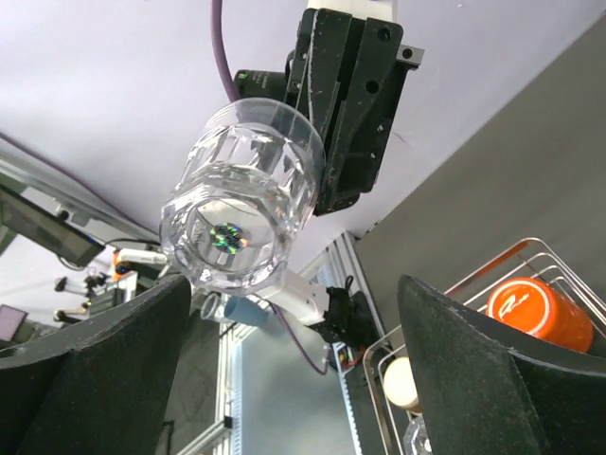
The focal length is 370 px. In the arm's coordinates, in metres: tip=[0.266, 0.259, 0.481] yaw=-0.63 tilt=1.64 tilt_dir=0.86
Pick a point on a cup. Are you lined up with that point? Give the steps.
Cup: at (241, 204)
Going straight down, the gripper lands at: (293, 281)
Error right in the picture ≈ 0.016 m (measured in the arm's xy plane; from this camera angle, the point appears left of the landing spot)
Error up in the picture ≈ 0.002 m
Picture right, in the arm's axes = (cos(yaw), sin(yaw)) = (cos(-0.63), sin(-0.63)) = (0.808, -0.589)
Picture up, in the arm's axes = (-sin(yaw), cos(yaw)) = (0.589, 0.808)
Move = error right * picture right + error up * picture up = 0.016 * (0.808, -0.589) + 0.002 * (0.589, 0.808) = (0.014, -0.008) m
Target = tip + move = (0.266, 0.259) + (0.014, -0.008) = (0.280, 0.251) m
Length of the move = sqrt(0.014^2 + (-0.008)^2) = 0.016 m
Lined up (within 0.02 m)? 0.016 < 0.02, so yes
